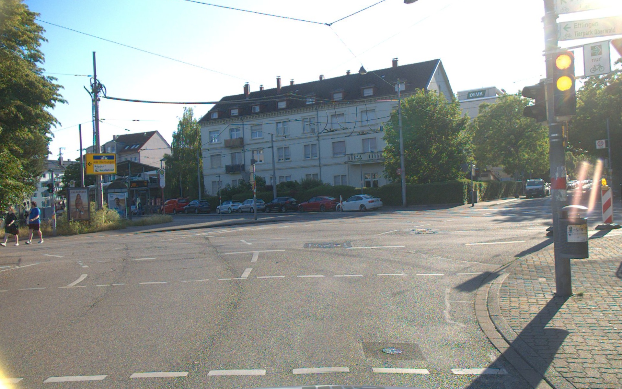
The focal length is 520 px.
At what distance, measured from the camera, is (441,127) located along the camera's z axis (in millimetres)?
48340

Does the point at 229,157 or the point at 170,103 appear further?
the point at 229,157

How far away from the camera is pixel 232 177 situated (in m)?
79.1

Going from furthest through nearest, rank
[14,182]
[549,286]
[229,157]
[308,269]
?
[229,157], [14,182], [308,269], [549,286]

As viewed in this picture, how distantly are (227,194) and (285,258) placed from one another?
57336 mm

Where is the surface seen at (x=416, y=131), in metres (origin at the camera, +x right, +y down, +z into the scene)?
(9.10, -5.20, 47.36)

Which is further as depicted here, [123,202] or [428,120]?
[428,120]

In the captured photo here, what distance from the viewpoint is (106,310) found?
725cm

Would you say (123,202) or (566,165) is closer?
(566,165)

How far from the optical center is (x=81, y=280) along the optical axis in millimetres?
9981

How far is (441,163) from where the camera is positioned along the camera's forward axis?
49.0m

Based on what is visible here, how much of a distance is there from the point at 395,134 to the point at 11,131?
109 ft

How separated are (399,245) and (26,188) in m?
26.8

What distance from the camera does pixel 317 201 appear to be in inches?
1945

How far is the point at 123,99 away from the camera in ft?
106

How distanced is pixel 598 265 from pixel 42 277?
10605 mm

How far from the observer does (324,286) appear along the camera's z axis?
8342mm

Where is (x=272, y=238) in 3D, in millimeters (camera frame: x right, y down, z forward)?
(-1350, 1398, 16315)

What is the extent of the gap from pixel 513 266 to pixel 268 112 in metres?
67.5

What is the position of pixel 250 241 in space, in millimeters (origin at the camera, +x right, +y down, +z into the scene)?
(-1965, 1442, 15632)

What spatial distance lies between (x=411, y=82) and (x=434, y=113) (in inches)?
703

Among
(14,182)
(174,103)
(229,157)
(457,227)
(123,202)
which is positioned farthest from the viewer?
(229,157)

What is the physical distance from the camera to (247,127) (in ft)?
255
